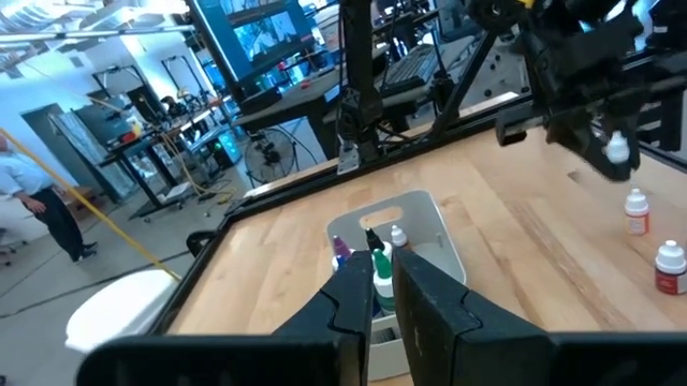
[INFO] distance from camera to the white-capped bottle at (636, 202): 332 mm
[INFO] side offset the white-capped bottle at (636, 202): 269 mm right
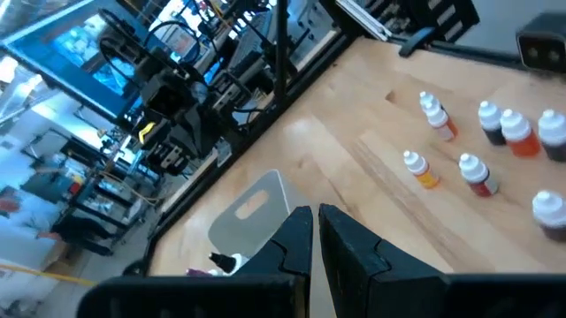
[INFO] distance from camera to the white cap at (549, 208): 173 mm
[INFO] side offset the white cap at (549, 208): 151 mm right
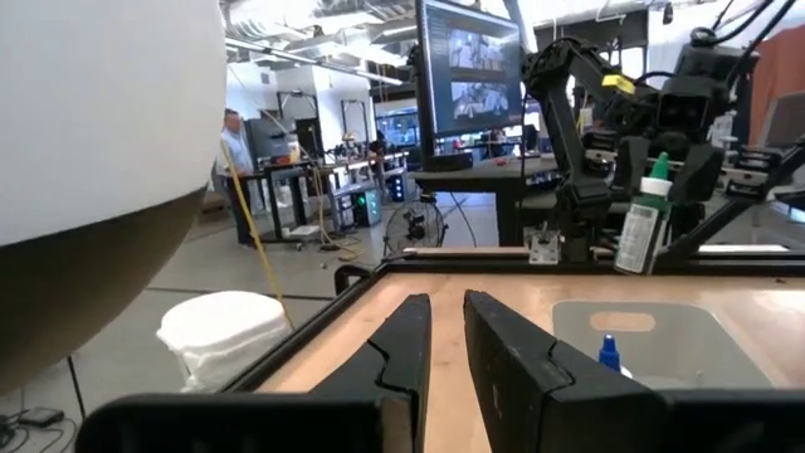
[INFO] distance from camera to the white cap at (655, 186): 382 mm
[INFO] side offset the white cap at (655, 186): 225 mm right
